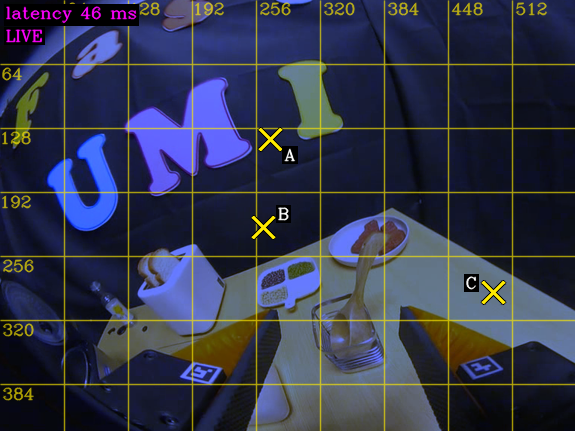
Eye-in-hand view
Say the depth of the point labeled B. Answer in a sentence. The camera is 782 millimeters from the point labeled B.
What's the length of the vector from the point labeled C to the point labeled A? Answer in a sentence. I get 726 millimeters.
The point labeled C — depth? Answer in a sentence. I'd say 271 millimeters.
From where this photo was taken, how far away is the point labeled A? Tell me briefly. Roughly 714 millimeters from the viewpoint.
